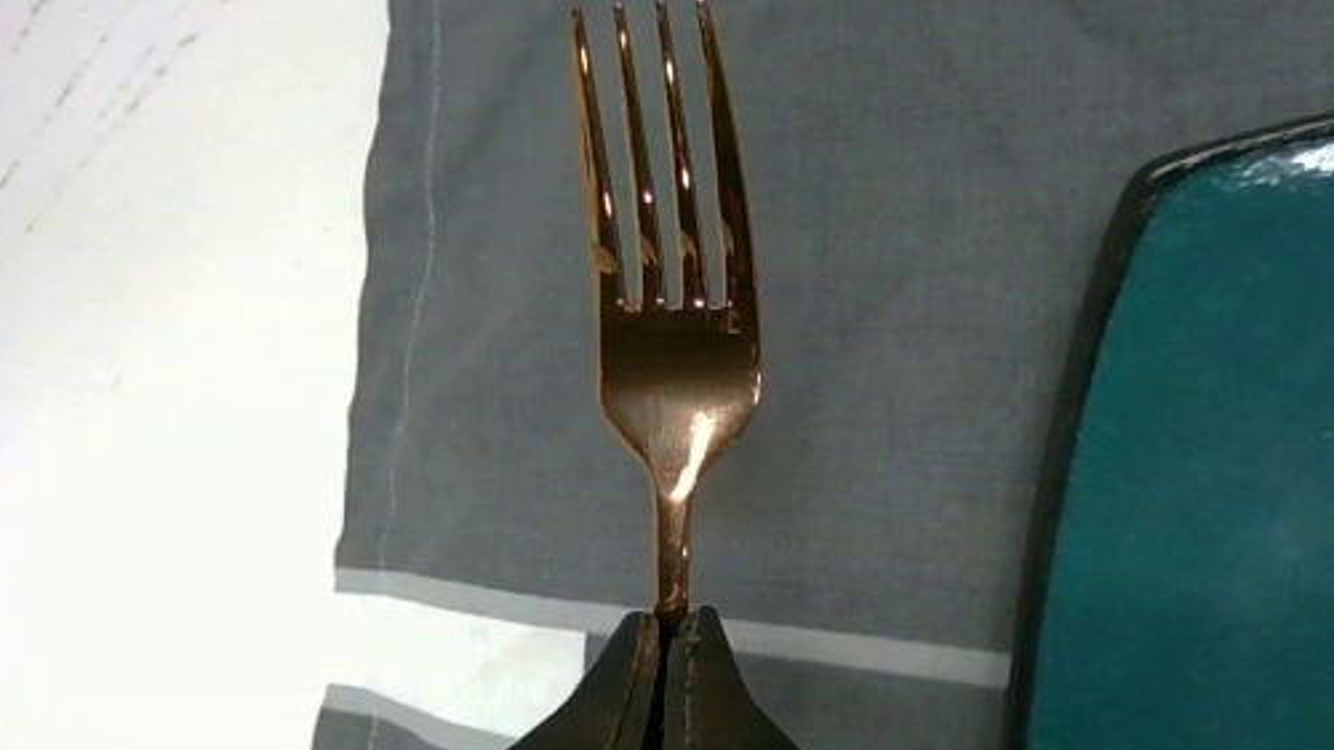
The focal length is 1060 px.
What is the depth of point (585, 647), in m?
0.214
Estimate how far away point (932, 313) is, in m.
0.182
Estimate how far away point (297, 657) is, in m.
0.272
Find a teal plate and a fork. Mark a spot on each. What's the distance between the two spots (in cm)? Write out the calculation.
Teal plate: pixel (1289, 639), depth ≈ 14.6 cm
Fork: pixel (681, 364), depth ≈ 14.2 cm
Difference across the image ≈ 9.3 cm
Depth difference = 14.6 − 14.2 = 0.4 cm
Straight-line distance = √(difference across the image² + depth difference²) = √(9.3² + 0.4²) = 9.3 cm
